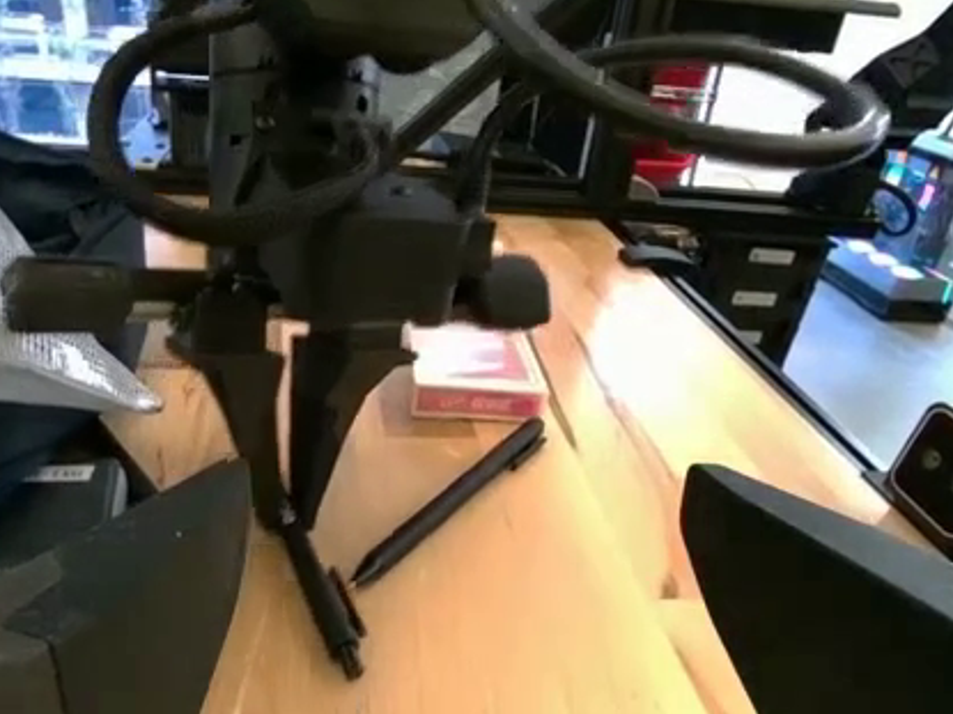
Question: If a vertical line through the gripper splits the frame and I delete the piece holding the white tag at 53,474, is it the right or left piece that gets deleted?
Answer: Left

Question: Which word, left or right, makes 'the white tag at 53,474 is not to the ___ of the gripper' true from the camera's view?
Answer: Right

